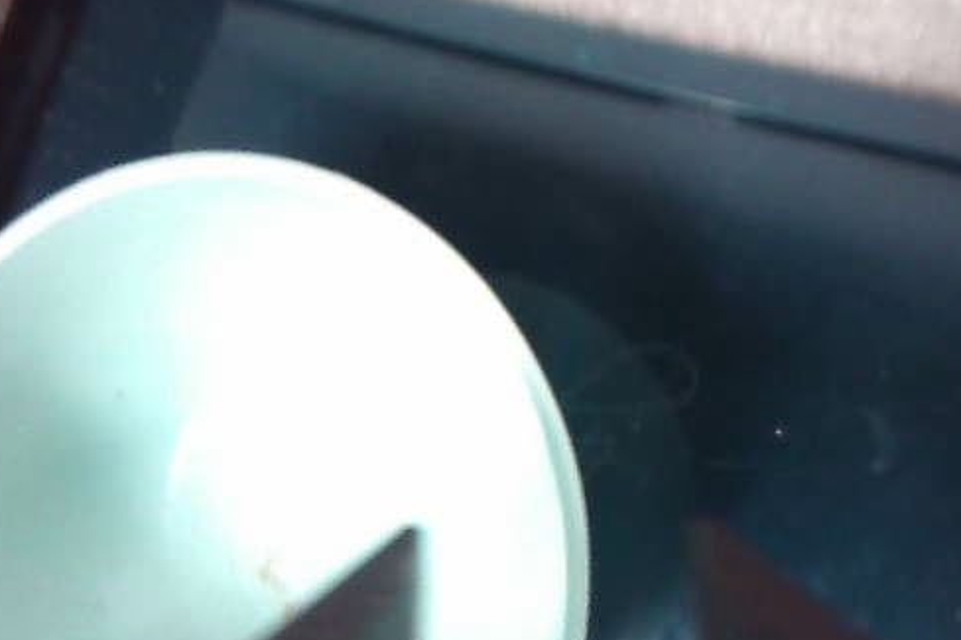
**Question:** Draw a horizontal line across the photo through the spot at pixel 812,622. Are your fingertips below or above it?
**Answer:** above

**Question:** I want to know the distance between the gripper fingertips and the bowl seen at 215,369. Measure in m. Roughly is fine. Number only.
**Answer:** 0.09

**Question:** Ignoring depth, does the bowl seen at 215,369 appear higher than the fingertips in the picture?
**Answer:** yes

